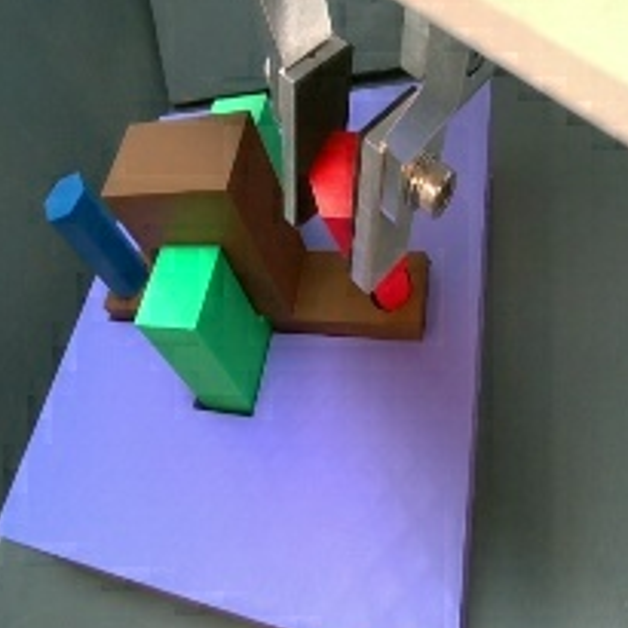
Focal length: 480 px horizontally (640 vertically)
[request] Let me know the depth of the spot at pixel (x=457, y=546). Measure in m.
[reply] 0.176 meters
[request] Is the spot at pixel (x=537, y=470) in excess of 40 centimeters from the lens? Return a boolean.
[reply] false
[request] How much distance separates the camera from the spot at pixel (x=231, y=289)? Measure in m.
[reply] 0.208 meters
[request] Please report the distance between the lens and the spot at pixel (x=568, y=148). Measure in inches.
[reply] 11.8 inches
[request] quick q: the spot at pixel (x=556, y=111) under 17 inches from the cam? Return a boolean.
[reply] true
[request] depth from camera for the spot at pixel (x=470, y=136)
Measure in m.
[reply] 0.256 meters
